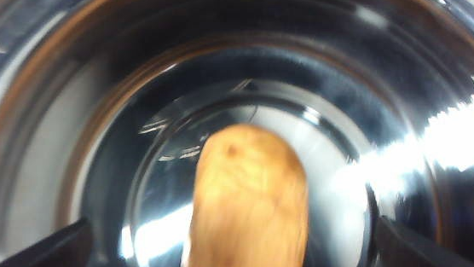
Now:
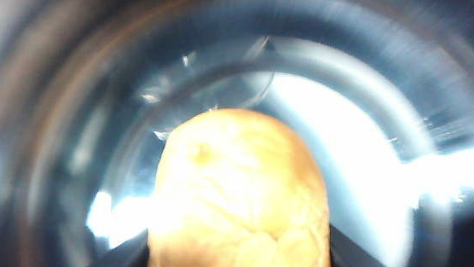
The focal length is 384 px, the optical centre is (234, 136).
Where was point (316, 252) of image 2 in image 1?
[300, 218]
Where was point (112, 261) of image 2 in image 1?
on the gripper
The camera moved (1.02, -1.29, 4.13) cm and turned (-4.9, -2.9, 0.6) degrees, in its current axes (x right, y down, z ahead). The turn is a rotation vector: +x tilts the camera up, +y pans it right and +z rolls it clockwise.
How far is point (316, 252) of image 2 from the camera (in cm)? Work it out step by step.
In image 1: (300, 218)
Lens distortion: small
With the camera's turn undone = (300, 218) rotated by (4.9, 2.9, -0.6) degrees = (320, 184)
Shift in y = 184 - 252 = -68 px
Pixels from centre = 184 - 136 = 48 px
Depth = (focal length * move down - pixels from centre * move ahead) / shift = (384 * (-1.29) - 48 * 4.13) / (-68) = (-495.36 - 198.24) / (-68) = -693.6 / (-68) = 10.2 cm
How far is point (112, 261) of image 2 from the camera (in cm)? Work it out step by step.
In image 1: it moves with the camera, so can't triangulate
Depth ~ 9.3 cm
